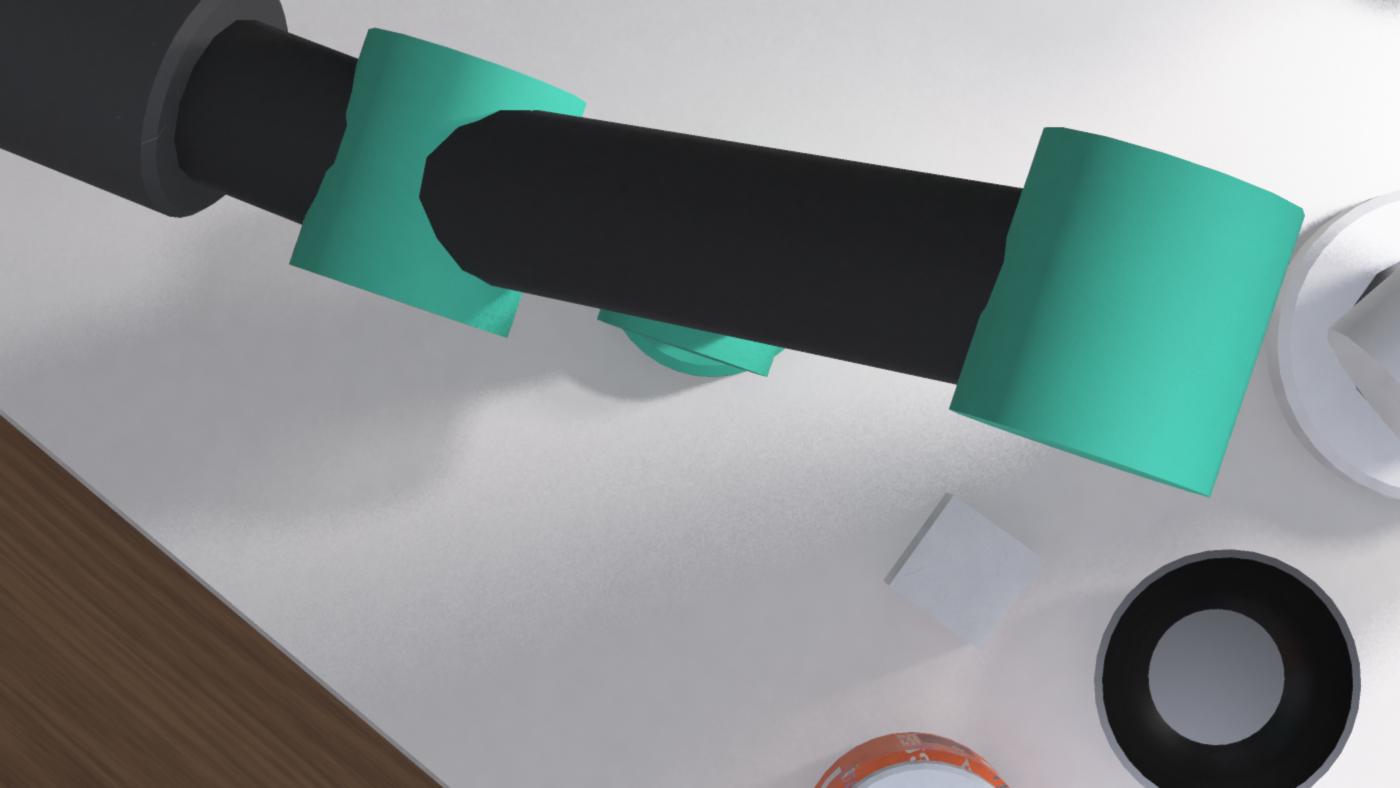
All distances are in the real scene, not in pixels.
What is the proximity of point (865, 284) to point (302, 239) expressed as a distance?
0.639ft

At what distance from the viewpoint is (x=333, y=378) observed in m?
1.385

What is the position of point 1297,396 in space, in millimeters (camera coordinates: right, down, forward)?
(224, 1, 1350)

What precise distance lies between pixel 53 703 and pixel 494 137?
4.324 ft

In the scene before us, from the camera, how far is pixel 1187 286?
79.2 cm

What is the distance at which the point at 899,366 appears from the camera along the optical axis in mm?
857

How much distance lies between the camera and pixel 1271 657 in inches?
54.33

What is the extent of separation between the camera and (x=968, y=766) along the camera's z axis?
1.307 metres

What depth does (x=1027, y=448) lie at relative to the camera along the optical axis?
1384 mm

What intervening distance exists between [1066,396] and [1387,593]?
2.047 ft

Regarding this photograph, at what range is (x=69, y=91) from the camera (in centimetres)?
98.5

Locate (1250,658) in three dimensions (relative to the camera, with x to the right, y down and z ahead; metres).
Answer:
(0.211, 0.101, 1.380)

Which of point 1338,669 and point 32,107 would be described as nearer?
point 32,107

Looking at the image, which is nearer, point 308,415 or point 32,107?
point 32,107

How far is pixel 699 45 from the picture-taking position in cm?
138.5

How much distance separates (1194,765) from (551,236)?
0.538 metres

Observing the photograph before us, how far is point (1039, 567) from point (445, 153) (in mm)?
456

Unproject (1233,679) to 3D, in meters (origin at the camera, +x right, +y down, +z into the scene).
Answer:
(0.204, 0.109, 1.380)

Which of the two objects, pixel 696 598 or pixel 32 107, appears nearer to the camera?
pixel 32 107

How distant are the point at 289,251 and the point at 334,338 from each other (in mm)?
38

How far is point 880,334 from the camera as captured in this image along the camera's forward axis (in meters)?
0.848
